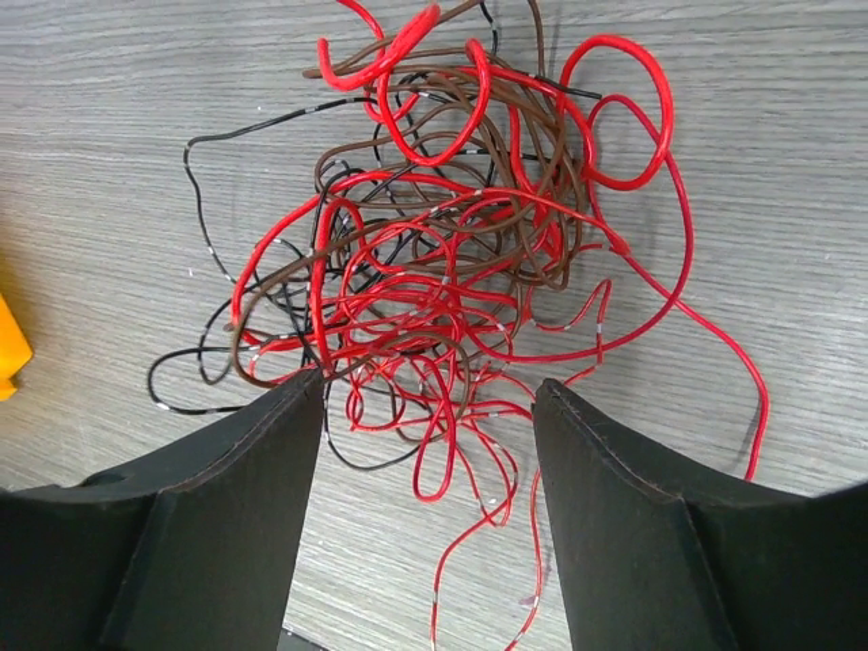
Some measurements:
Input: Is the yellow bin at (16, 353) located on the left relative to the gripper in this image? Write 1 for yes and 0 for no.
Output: 1
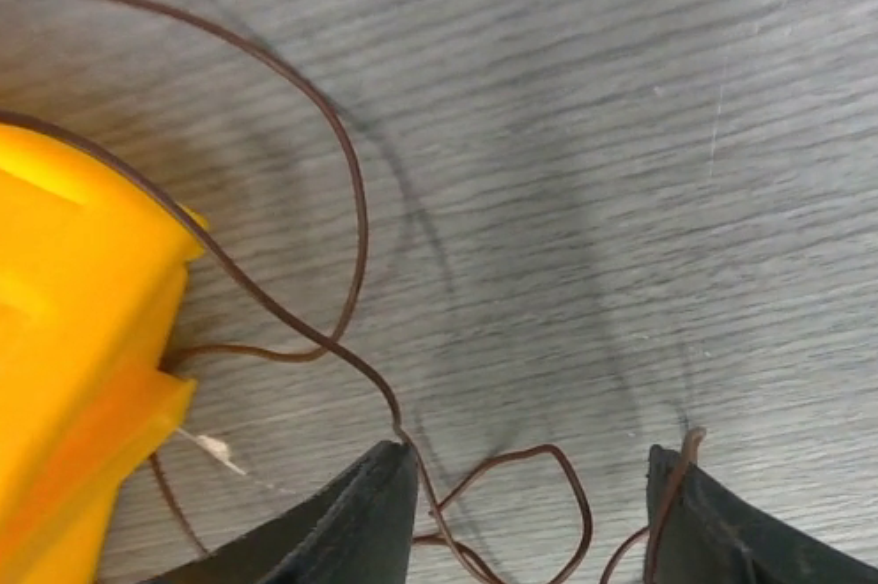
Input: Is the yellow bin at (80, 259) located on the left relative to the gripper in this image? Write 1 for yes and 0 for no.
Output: 1
